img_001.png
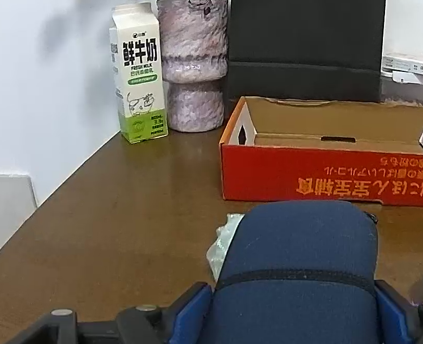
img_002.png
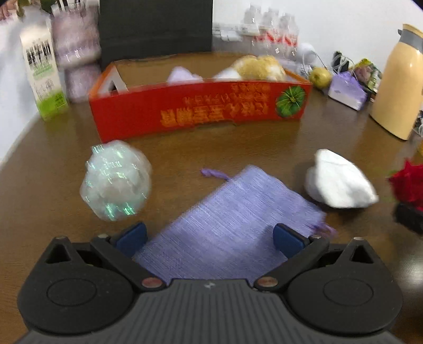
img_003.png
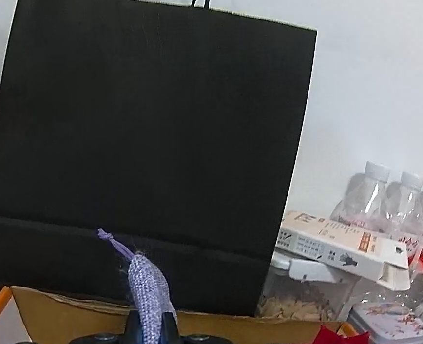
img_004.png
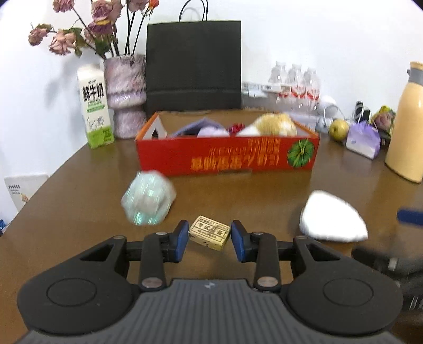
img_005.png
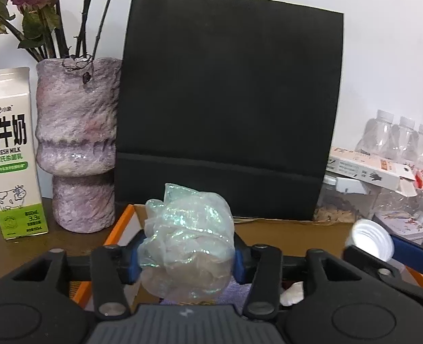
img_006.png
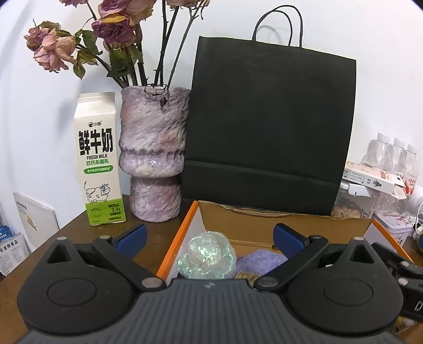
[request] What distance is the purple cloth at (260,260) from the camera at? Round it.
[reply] About 9 inches
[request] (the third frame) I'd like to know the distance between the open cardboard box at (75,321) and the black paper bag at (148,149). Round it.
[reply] About 6 inches
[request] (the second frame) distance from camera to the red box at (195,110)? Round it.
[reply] About 10 inches
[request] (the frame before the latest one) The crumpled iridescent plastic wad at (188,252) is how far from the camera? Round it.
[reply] About 4 inches
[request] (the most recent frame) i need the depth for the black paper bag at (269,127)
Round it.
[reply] About 11 inches
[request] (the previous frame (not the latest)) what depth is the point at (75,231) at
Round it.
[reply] About 13 inches
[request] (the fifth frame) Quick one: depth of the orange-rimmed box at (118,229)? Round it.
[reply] About 9 inches
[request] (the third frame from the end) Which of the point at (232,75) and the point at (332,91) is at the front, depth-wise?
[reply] The point at (232,75)
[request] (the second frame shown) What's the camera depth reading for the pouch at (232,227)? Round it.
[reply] About 6 inches
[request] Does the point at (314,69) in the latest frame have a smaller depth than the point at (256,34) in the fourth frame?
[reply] Yes
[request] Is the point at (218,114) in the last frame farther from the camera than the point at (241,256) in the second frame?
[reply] Yes
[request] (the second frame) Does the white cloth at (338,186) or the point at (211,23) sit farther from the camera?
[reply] The point at (211,23)
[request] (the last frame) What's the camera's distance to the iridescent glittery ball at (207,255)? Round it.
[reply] About 7 inches
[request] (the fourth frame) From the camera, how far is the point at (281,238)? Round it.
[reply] About 8 inches
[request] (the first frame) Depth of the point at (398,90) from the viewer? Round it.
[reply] About 24 inches
